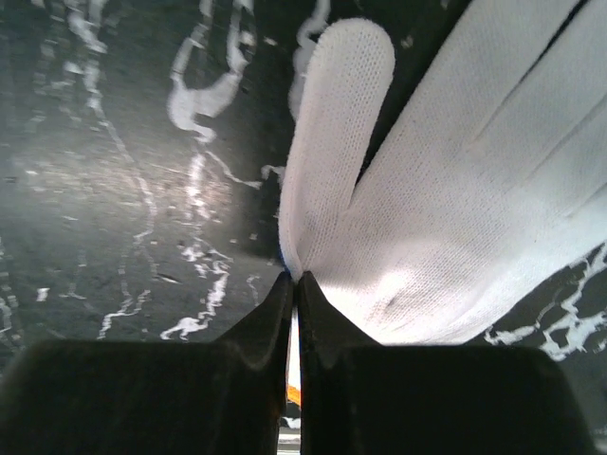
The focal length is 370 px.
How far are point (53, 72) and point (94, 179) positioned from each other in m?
0.036

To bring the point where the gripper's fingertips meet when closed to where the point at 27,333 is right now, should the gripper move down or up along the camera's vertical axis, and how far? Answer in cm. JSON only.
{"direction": "down", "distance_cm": 2.7}

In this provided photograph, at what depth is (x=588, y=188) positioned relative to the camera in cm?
14.5

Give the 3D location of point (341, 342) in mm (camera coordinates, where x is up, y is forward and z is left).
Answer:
(-24, 80, -8)

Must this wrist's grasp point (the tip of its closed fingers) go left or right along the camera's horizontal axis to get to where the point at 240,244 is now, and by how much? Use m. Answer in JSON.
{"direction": "left", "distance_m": 0.023}

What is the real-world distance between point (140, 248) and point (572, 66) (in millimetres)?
169

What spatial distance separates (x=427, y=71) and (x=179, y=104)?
8.2 cm

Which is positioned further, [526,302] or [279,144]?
[526,302]

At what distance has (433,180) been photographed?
140mm

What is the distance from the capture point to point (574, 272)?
0.562 ft

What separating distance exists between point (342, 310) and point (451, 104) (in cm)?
9.1

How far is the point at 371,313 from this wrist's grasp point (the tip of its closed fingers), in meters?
0.039

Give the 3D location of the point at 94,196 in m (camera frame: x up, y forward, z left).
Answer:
(0.013, 0.135, 0.077)

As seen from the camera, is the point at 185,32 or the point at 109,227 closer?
the point at 185,32

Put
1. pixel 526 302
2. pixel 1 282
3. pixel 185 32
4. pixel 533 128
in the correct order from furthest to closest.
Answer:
pixel 526 302 → pixel 1 282 → pixel 533 128 → pixel 185 32

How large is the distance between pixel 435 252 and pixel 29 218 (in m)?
0.158

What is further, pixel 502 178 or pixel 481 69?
pixel 502 178

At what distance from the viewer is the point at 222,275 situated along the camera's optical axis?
15.9cm

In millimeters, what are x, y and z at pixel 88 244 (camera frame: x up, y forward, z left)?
(-5, 146, 85)

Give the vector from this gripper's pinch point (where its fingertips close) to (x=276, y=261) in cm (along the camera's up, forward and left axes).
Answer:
(0.7, 0.8, 0.9)

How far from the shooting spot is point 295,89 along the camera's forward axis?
0.122m

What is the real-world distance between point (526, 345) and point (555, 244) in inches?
2.71

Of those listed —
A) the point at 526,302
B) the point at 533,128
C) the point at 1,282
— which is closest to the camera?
the point at 533,128

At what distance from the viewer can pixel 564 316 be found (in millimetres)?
186

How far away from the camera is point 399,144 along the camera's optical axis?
0.437ft

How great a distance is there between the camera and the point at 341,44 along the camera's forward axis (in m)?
0.113

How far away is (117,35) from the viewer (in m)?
0.111
